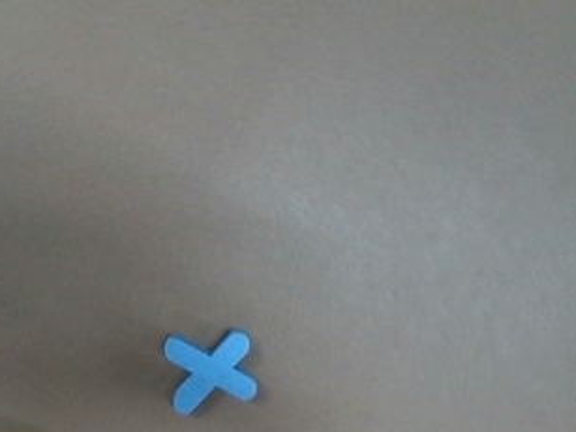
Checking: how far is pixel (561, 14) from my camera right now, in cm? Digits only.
28.0
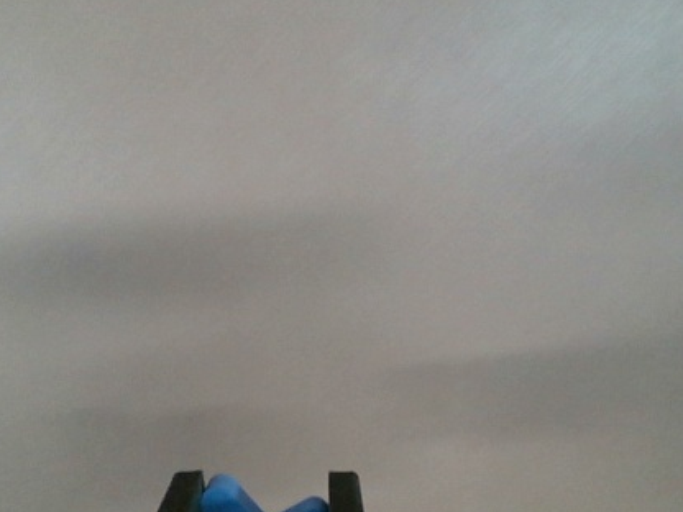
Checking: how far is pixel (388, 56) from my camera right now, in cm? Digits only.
23.3
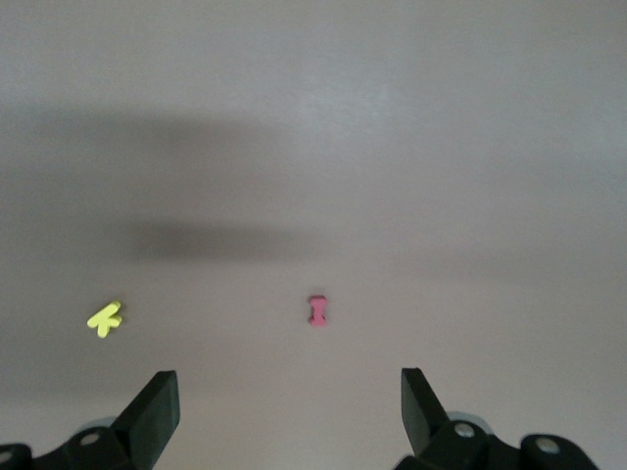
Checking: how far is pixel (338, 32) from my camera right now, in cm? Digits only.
31.7
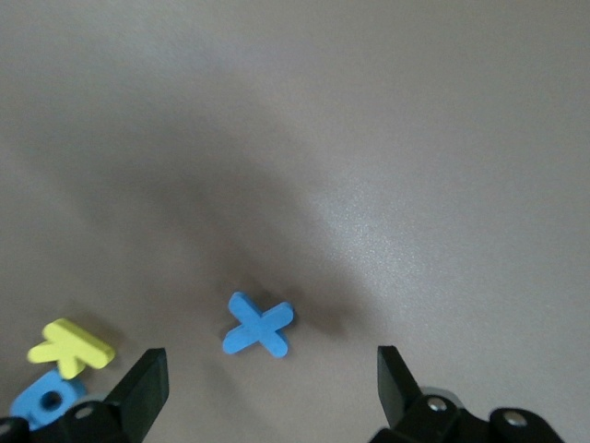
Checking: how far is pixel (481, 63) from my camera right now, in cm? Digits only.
17.2
